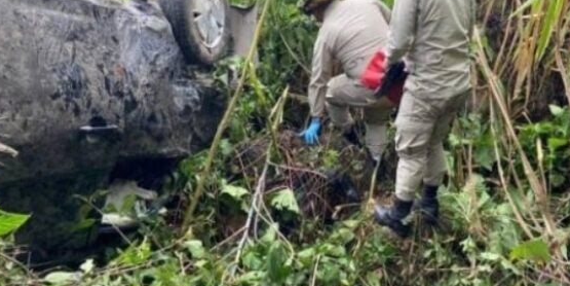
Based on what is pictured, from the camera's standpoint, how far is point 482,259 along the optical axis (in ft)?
15.7

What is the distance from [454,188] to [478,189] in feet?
0.69

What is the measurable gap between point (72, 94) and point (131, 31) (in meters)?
0.70

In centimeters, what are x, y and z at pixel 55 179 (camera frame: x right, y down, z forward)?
(-92, 15, 456)

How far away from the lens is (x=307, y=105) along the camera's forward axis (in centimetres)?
651

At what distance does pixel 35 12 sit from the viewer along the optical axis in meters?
4.42

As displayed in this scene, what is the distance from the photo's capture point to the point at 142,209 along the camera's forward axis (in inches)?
214

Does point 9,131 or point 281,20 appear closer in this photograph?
point 9,131

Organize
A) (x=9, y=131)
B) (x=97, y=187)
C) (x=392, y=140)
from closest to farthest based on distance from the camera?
(x=9, y=131) < (x=97, y=187) < (x=392, y=140)

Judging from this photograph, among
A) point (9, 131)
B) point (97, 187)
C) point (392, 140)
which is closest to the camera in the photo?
point (9, 131)

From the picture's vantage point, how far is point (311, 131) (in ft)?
19.5

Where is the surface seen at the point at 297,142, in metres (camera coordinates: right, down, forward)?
(0.07, 0.00, 6.07)

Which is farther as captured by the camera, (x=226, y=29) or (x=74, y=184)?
(x=226, y=29)

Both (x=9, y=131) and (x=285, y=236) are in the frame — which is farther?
(x=285, y=236)

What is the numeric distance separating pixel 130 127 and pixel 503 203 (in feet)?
5.80

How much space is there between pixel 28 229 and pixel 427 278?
1721 mm

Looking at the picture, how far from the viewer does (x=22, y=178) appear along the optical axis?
4298 mm

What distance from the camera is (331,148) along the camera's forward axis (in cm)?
604

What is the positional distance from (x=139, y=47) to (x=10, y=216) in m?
2.24

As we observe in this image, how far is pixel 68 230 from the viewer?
15.8 feet

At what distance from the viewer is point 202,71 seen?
18.9 feet

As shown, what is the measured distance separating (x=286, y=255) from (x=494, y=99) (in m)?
1.43

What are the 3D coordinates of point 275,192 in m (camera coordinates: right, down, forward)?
(-0.05, 0.25, 5.72)
